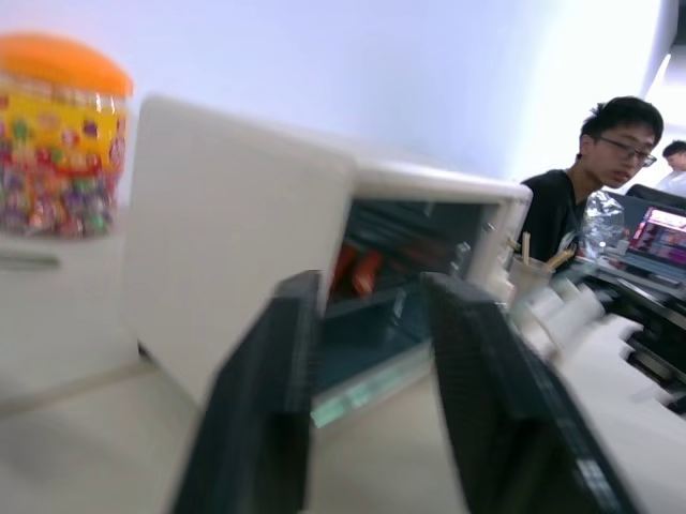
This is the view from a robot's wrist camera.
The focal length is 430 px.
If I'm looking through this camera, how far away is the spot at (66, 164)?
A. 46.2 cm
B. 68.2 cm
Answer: A
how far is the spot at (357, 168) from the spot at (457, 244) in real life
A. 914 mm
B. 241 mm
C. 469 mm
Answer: B
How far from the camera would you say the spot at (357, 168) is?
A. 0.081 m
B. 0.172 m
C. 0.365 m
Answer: B
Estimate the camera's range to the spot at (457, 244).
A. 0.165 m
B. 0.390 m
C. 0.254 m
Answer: B
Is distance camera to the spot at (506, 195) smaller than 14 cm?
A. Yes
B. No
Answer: B
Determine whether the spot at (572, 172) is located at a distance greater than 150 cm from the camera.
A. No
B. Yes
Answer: A
